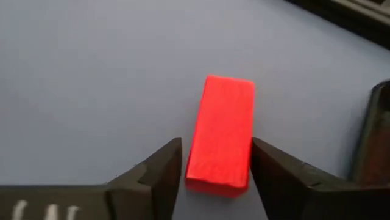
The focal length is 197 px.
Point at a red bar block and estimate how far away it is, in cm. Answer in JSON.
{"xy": [221, 131], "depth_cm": 10.0}
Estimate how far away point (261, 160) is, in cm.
8.8
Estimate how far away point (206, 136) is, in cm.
9.9
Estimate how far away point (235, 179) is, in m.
0.09
